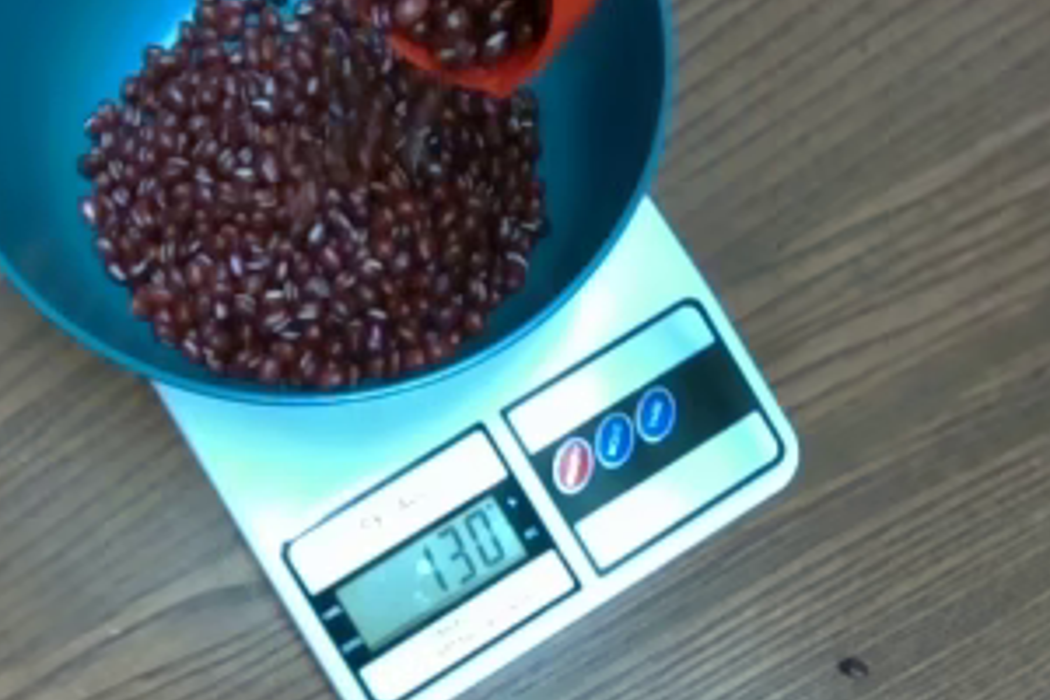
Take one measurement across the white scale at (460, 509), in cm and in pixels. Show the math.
Physical size ≈ 15.0 cm
Edges: (267, 569), (716, 304)
Size in pixels = sqrt((716 - 267)^2 + (569 - 304)^2) = 521 px
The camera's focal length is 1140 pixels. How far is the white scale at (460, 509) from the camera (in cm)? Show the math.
Distance from the camera = focal length * physical size / size in pixels = 1140 * 15.0 / 521 = 32.8 cm
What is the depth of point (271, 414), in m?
0.319
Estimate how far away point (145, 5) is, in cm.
31.0
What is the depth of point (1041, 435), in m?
0.356
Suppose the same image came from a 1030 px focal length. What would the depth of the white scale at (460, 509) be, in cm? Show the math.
Distance from the camera = focal length * physical size / size in pixels = 1030 * 15.0 / 521 = 29.7 cm
